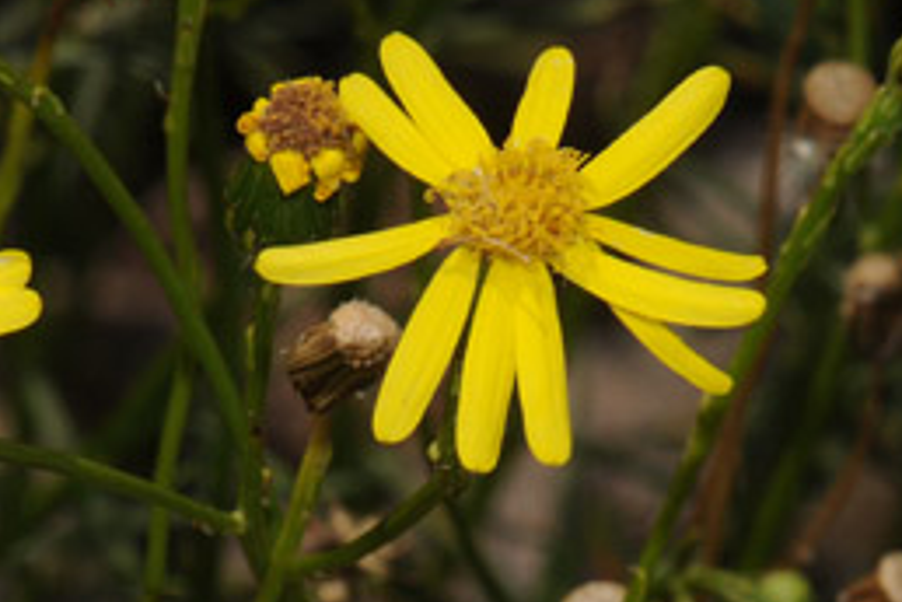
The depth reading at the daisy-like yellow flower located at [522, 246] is 19.9 cm.
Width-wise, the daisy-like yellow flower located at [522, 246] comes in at 2.5 cm.
